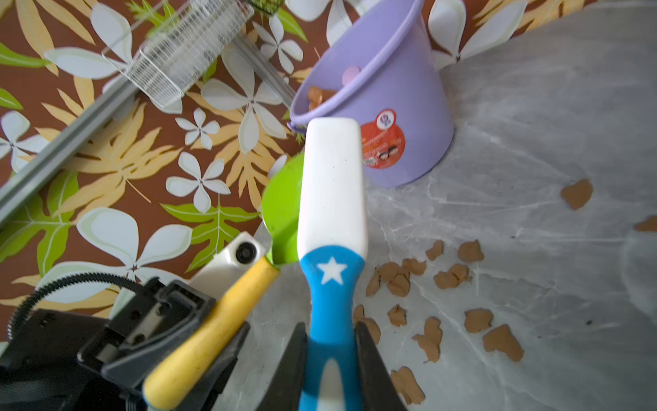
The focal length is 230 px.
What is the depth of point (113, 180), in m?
0.492
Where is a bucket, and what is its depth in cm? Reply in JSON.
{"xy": [393, 97], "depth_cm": 25.7}
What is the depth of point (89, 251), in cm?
46.9
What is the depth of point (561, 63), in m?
0.293
